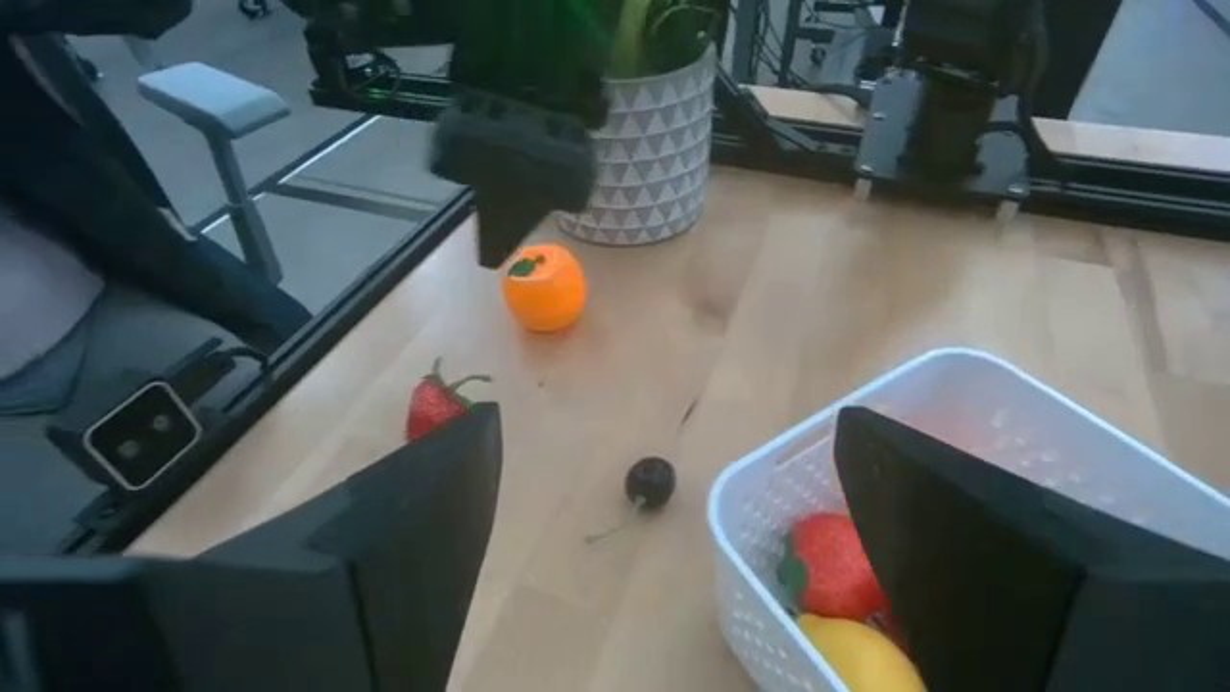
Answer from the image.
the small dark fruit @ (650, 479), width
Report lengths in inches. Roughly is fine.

1

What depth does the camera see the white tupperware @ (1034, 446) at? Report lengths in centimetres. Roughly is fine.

25

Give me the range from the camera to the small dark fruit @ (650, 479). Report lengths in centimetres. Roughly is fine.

30

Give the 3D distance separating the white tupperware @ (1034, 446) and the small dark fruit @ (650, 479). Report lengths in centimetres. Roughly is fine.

16

